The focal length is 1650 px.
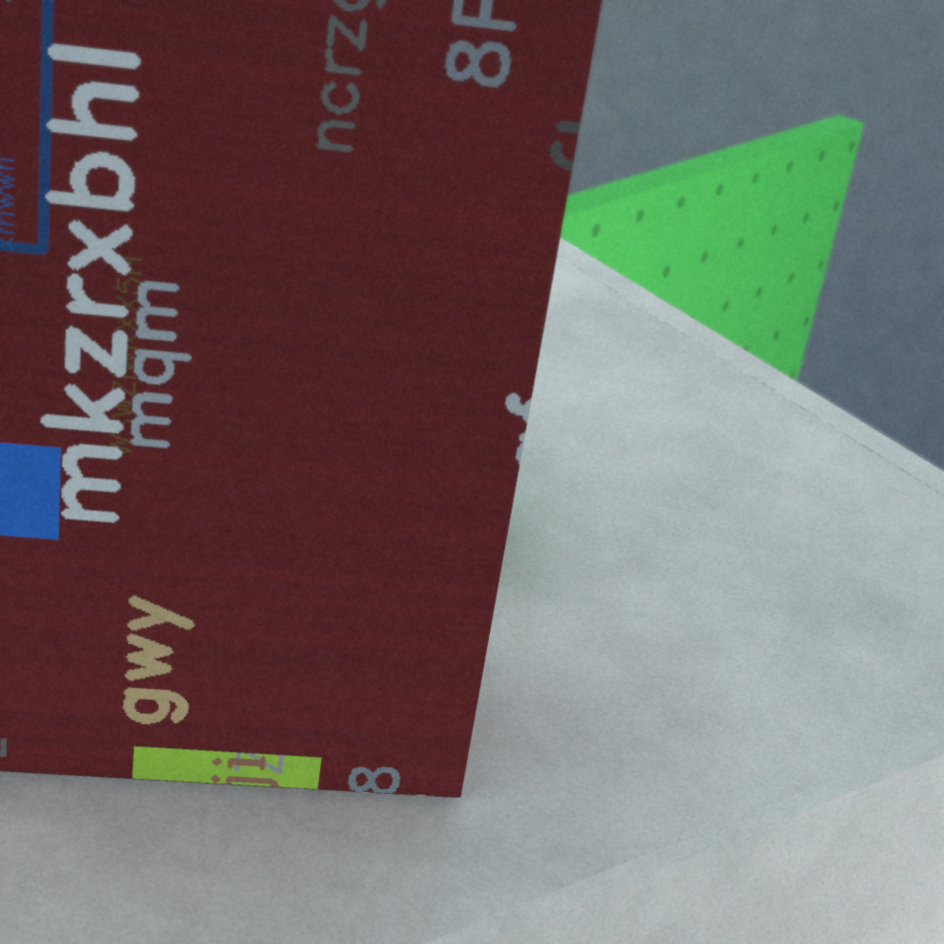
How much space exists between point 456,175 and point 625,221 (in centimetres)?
75.4

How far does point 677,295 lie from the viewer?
104.7 cm

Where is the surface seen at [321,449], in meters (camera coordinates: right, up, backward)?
(-0.021, 0.003, -0.234)

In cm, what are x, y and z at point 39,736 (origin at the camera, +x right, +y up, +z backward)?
(-6.7, -4.1, -25.4)

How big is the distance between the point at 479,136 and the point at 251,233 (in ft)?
0.11

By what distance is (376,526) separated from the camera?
0.789 ft

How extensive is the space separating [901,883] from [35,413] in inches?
7.33

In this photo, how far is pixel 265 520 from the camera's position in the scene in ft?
0.78

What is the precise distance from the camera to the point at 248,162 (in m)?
0.21

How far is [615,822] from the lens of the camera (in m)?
0.27

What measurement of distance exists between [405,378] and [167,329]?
33 mm

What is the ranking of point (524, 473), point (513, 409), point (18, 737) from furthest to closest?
point (524, 473) → point (18, 737) → point (513, 409)

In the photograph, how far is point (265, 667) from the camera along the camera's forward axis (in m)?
0.25

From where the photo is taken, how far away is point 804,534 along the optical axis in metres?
0.36

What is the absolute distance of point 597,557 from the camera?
34.1cm

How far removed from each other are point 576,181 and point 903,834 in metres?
2.52

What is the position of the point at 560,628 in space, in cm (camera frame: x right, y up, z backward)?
(1.7, -3.0, -31.6)

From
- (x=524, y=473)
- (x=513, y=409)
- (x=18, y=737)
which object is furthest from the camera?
(x=524, y=473)

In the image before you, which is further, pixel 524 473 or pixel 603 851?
pixel 524 473

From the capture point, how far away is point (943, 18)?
275.8cm

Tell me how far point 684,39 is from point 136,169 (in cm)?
258.4
